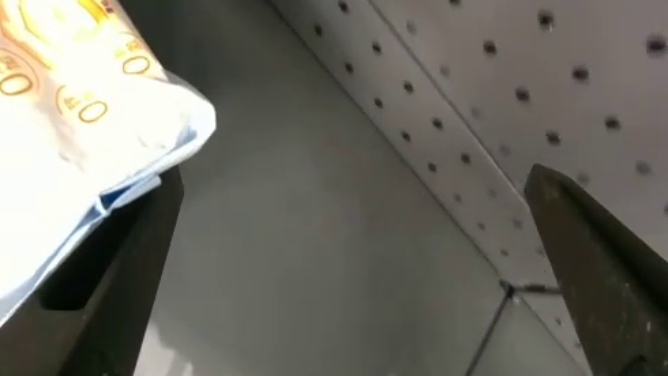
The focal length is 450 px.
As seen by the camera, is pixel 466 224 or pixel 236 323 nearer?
pixel 236 323

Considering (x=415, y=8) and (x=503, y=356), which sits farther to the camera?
(x=503, y=356)

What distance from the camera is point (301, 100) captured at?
0.23m

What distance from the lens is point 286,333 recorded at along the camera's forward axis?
219mm

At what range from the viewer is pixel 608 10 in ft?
0.48

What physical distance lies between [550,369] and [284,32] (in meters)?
0.29

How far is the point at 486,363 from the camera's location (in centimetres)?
29.0

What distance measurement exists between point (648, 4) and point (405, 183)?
14.3 cm

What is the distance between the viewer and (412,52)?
8.03 inches

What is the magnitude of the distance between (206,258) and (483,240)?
0.16 m

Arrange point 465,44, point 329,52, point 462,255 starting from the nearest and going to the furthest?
point 465,44
point 329,52
point 462,255

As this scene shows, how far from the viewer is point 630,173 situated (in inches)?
7.24

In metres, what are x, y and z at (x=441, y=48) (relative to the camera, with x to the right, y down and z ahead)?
(0.045, -0.059, 0.193)

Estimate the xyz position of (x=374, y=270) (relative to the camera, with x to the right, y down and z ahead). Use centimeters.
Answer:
(2.2, 4.7, 25.3)

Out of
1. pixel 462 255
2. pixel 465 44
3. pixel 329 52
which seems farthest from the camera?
pixel 462 255

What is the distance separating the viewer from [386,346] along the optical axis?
0.820 ft

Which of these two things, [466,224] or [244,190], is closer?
[244,190]

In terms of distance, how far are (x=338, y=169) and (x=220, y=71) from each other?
80 mm

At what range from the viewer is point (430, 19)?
0.612 feet

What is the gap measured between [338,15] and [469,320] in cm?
20.0

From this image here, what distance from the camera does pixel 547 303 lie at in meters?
0.28

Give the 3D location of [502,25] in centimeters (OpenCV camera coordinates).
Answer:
(6.2, -6.1, 17.1)

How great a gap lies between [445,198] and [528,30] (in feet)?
0.37
